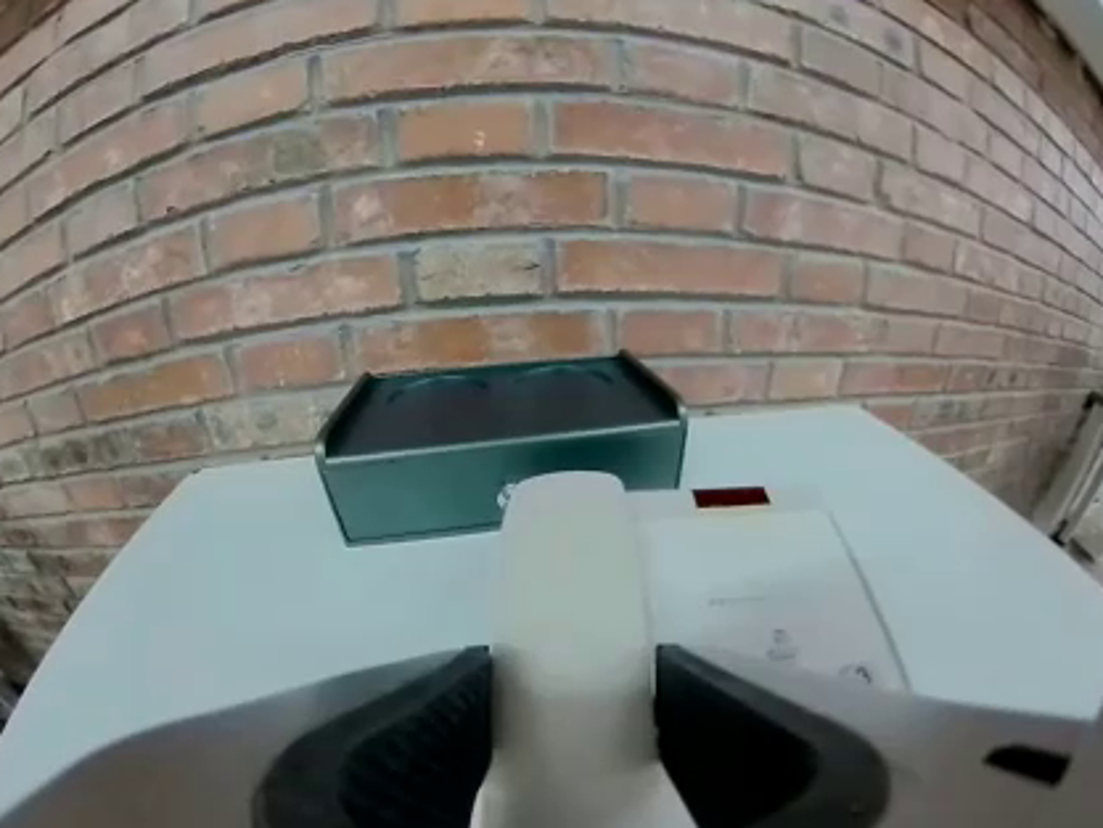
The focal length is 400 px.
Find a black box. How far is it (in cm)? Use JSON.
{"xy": [501, 445], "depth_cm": 24.8}
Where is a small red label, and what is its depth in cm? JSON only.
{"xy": [731, 498], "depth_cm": 18.4}
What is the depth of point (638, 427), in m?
0.264
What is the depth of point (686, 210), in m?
0.326
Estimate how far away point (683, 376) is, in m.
0.411
